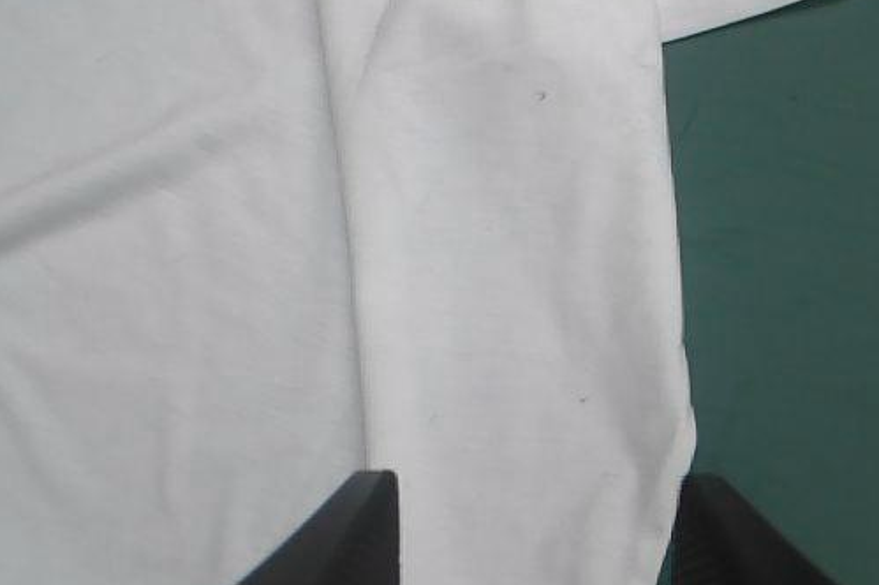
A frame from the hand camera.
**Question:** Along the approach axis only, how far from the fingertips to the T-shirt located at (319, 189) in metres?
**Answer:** It's 0.213 m.

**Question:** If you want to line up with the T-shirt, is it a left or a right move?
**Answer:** The answer is left.

